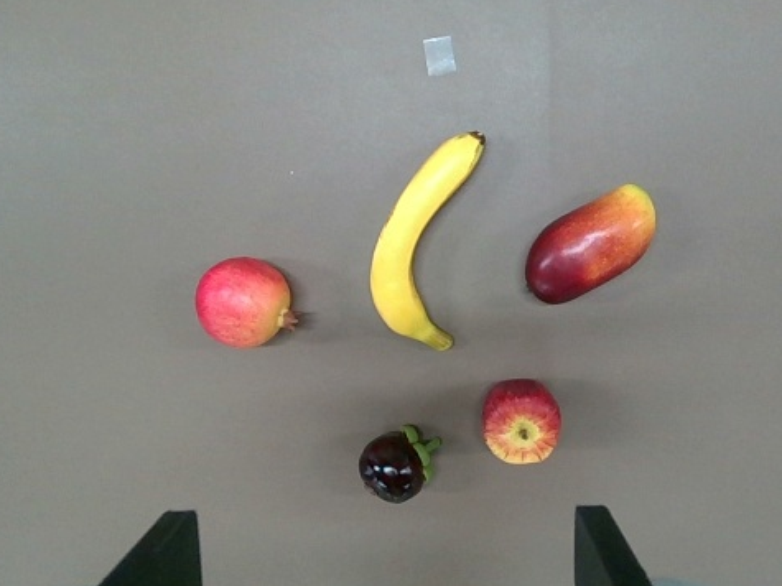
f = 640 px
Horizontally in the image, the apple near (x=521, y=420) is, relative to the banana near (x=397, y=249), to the right.
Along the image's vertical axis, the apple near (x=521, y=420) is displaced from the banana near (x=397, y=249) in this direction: down.
